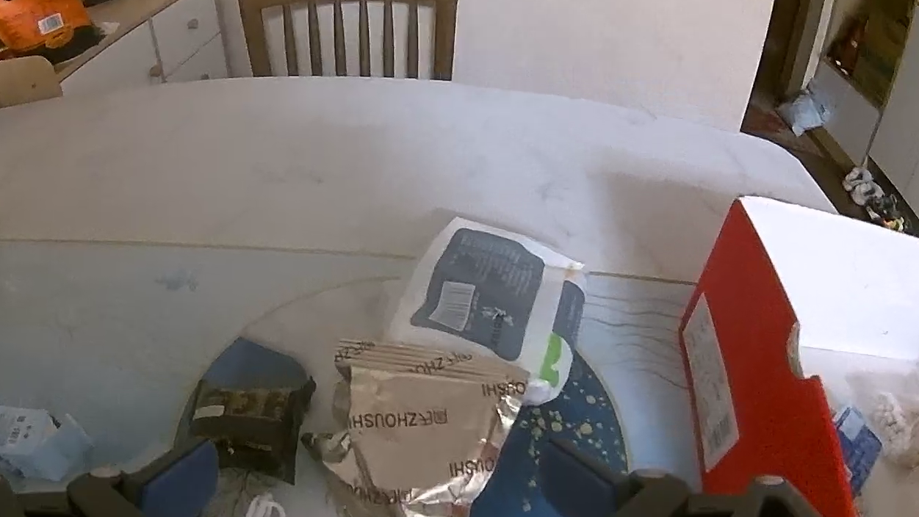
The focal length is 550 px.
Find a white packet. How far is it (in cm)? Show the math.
Position in the image: (493, 289)
Edge pixels: (416, 267), (575, 343)
Size in the image = sqrt((575 - 416)^2 + (343 - 267)^2) = 176 px
Real size ≈ 9.8 cm
Depth = focal length * real size / size in the image = 550 * 9.8 / 176 = 30.6 cm
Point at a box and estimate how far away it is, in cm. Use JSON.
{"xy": [811, 313], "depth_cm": 29.1}
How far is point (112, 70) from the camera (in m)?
0.816
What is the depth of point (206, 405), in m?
0.267
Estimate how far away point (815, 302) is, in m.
0.282
